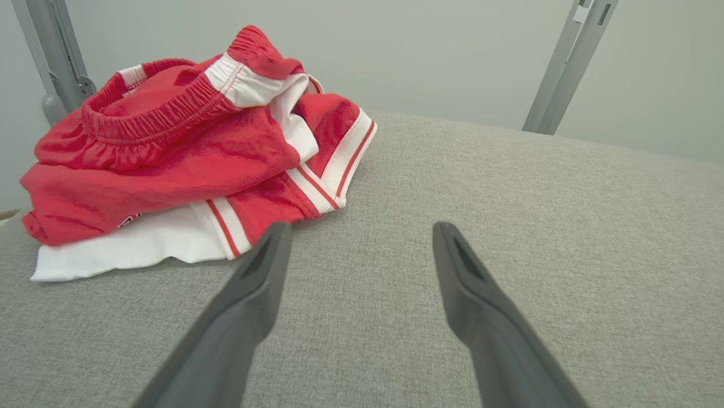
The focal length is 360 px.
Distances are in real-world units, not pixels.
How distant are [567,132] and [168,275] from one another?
82.5 cm

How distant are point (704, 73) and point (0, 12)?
4.137ft

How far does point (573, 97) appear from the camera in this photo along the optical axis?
741 mm

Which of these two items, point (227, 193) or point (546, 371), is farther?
point (227, 193)

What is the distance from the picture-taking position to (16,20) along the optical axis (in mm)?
554

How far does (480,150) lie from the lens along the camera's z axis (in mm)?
395

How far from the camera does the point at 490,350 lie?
0.228 ft

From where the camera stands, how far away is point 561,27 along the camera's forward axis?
66.8 cm

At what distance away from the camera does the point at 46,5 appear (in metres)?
0.620

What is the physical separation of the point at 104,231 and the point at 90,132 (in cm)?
7.2

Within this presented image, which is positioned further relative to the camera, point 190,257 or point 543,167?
point 543,167

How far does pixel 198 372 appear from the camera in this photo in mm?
61

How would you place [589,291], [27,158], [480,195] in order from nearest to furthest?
[589,291] < [480,195] < [27,158]

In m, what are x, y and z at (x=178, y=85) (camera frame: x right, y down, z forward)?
(-0.123, -0.080, 0.237)

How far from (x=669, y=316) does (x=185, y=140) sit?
13.44 inches

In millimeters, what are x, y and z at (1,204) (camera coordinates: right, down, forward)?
(-603, 0, 555)

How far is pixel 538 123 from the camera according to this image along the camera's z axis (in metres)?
0.777
